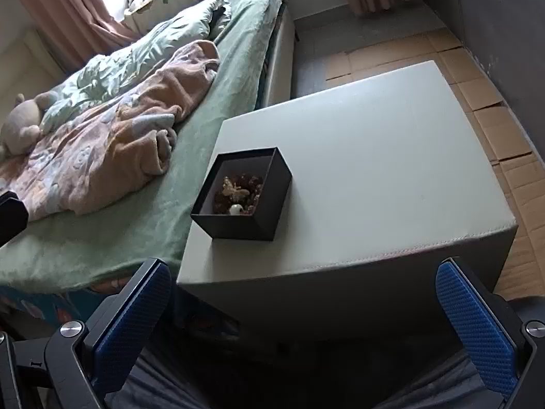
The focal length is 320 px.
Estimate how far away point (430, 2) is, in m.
1.564
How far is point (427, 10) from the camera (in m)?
1.613
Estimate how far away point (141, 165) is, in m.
0.592
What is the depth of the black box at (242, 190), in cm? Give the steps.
Actual span ≈ 13.4 cm
Opposite edges: (228, 238), (255, 149)
Span in the image = sqrt((255 - 228)^2 + (238 - 149)^2) = 93 px
Depth = focal length * actual span / span in the image = 320 * 13.4 / 93 = 46.1 cm
